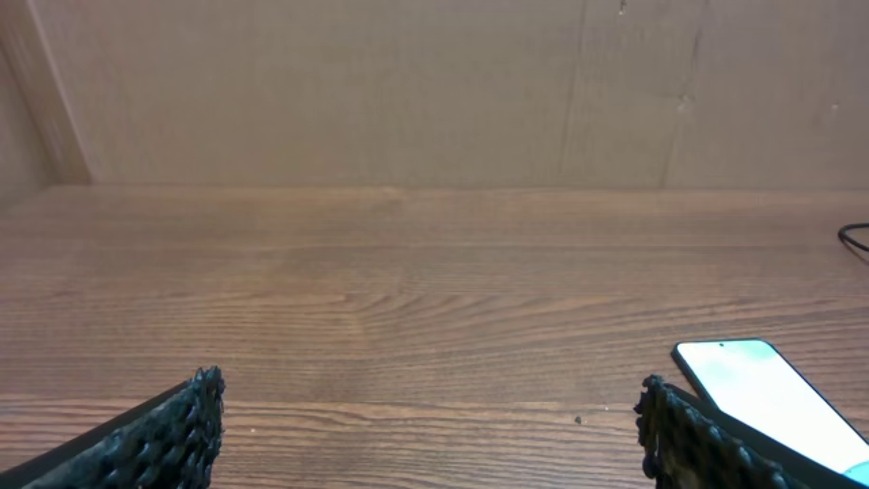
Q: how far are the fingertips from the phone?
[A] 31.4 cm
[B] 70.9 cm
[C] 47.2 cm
A
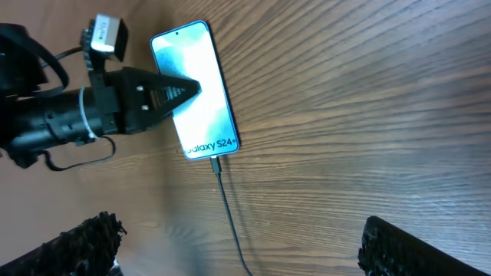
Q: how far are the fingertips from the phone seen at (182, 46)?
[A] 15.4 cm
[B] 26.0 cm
B
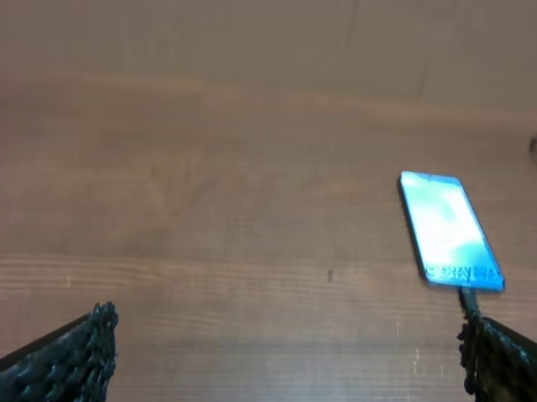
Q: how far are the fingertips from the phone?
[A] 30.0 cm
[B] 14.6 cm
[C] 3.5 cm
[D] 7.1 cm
A
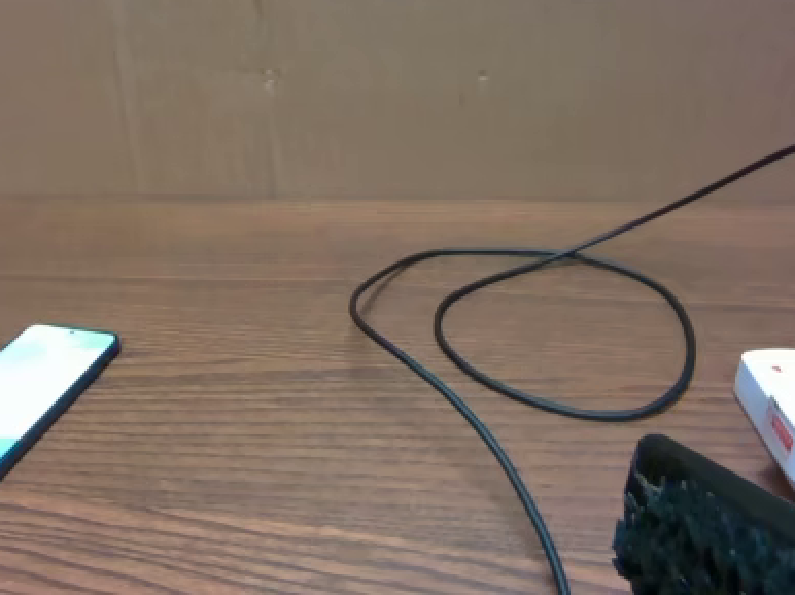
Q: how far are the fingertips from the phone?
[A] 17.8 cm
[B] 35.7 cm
B
